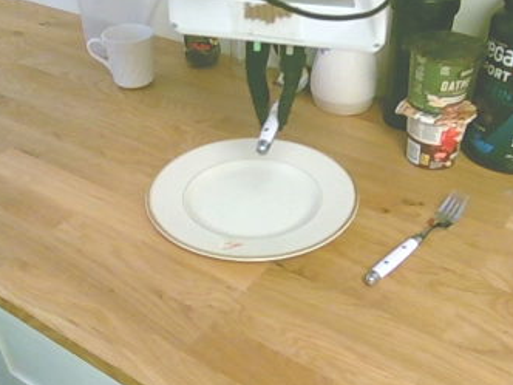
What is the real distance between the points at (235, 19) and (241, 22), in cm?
0.6
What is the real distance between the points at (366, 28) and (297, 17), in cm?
6.2
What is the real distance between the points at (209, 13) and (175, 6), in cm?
3.3
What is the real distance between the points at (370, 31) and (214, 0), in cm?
14.1
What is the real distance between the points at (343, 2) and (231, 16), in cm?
10.2
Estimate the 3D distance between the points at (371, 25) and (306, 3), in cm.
5.9
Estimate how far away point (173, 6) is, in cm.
55.9
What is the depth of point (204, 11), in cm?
55.5
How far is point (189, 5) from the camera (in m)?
0.56
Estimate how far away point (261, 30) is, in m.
0.55
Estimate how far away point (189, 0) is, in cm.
55.2
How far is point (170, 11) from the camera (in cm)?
56.4
